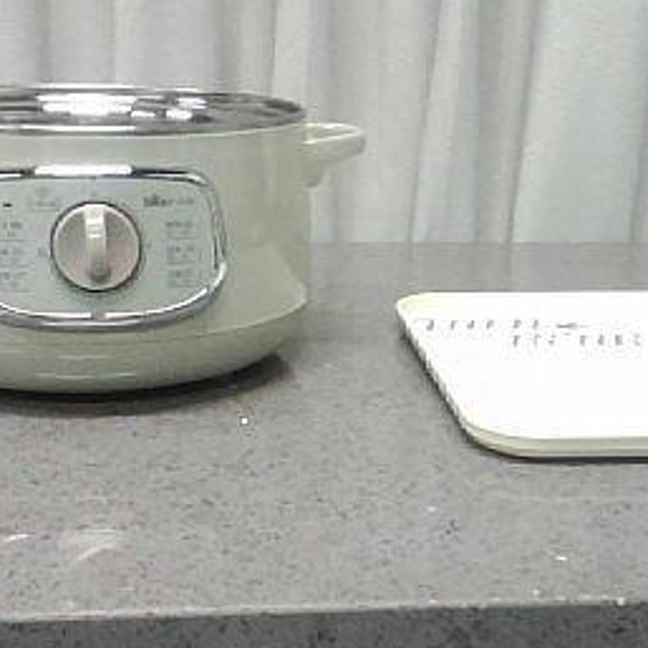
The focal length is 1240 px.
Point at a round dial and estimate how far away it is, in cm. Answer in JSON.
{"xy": [94, 235], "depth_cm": 52.9}
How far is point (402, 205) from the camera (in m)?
1.027
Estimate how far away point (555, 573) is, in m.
0.416
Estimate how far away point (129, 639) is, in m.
0.387
